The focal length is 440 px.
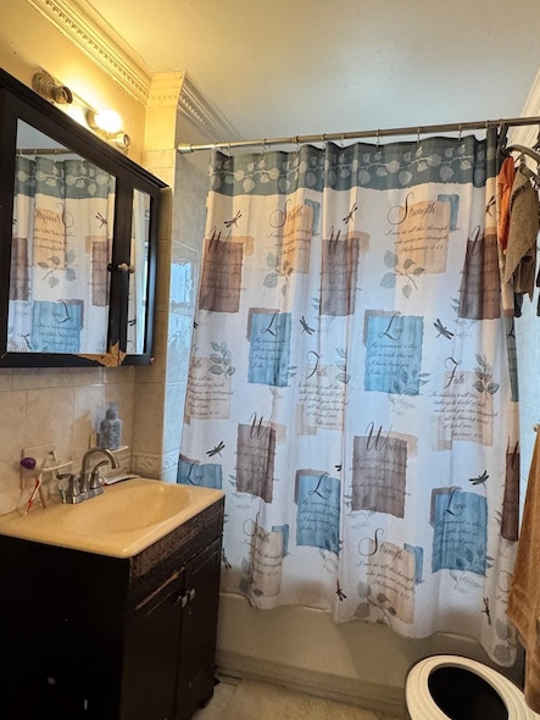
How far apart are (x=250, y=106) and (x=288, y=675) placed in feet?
8.33

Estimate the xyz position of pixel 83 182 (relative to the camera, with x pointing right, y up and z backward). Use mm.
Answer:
(-661, 638, -1672)

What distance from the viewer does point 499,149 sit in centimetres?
155

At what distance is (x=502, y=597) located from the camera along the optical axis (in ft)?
4.94

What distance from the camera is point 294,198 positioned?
180 centimetres

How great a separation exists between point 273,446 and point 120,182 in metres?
1.21

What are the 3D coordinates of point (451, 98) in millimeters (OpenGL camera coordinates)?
(779, 1108, -1819)

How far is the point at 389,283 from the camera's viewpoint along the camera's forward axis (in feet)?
5.52

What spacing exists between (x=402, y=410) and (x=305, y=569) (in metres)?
0.79

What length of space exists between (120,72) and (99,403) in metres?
1.32

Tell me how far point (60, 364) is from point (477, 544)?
163 cm

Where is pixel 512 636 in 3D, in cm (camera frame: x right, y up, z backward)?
(88, -100, -150)

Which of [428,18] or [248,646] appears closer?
[428,18]

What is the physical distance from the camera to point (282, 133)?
2.24 m

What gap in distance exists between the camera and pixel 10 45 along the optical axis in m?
1.44

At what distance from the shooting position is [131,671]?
1.30 metres

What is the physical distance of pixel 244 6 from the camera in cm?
148

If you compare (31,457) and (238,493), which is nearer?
(31,457)

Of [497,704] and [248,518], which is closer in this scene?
[497,704]

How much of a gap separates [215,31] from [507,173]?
1.14 meters

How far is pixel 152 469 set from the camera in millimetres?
2030
